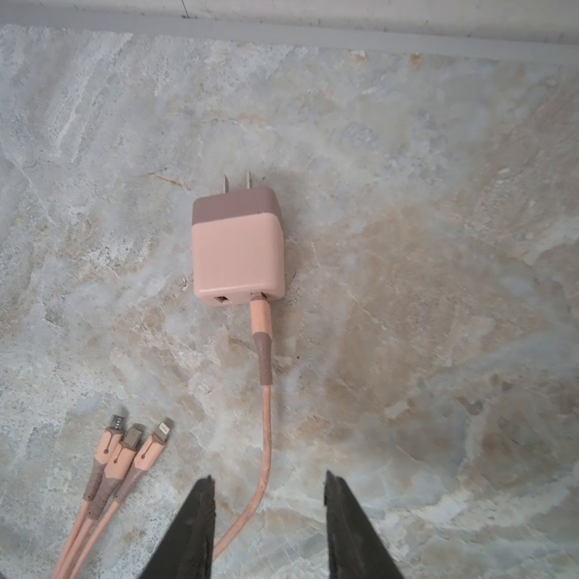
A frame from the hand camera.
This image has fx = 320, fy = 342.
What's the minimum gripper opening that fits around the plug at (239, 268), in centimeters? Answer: 4.3 centimeters
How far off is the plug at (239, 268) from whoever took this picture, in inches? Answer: 5.7 inches
